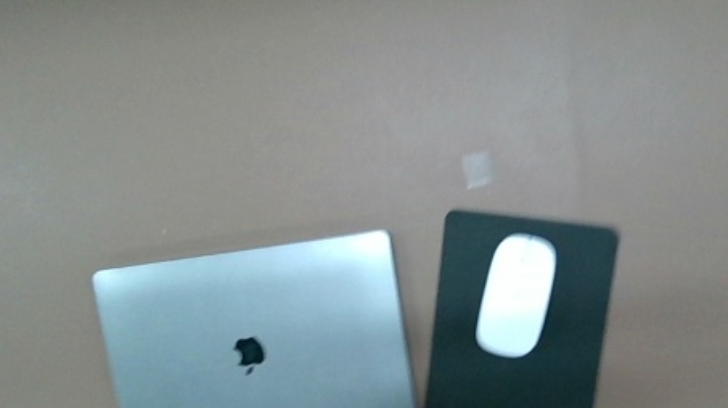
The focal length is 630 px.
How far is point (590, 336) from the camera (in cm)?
59.0
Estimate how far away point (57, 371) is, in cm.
64.2
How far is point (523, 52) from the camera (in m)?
0.56
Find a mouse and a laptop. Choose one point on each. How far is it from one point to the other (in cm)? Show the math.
Mouse: at (523, 267), depth ≈ 58.4 cm
Laptop: at (265, 354), depth ≈ 60.2 cm
Offset across the image ≈ 26.0 cm
Depth offset = 60.2 − 58.4 = 1.8 cm
Total distance = √(offset across the image² + depth offset²) = √(26.0² + 1.8²) = 26.1 cm
